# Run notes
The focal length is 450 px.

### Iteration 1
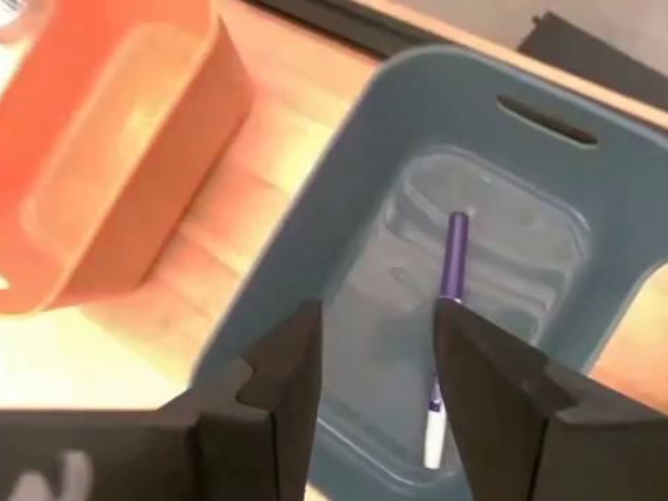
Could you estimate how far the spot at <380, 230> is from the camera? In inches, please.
The camera is 10.3 inches from the spot at <380, 230>.
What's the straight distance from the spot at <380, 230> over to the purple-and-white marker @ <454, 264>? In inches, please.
I'd say 1.8 inches.
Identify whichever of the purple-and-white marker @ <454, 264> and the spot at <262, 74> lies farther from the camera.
The spot at <262, 74> is the more distant one.

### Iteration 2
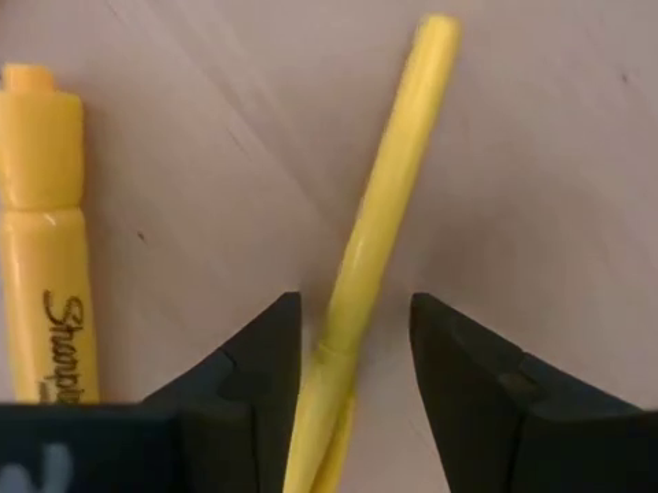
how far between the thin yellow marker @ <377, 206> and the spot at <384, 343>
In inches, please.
I get 1.4 inches.
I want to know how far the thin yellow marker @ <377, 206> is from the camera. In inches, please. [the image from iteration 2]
It's roughly 3.8 inches from the lens.
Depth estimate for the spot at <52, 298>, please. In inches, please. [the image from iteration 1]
8.8 inches, roughly.
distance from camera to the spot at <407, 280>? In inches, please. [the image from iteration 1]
Roughly 10.1 inches.
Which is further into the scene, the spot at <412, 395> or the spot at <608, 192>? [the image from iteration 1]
Looks like the spot at <412, 395>.
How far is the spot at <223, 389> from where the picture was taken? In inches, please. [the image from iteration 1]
The spot at <223, 389> sits about 2.4 inches away.
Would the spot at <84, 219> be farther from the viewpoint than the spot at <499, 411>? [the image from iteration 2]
Yes
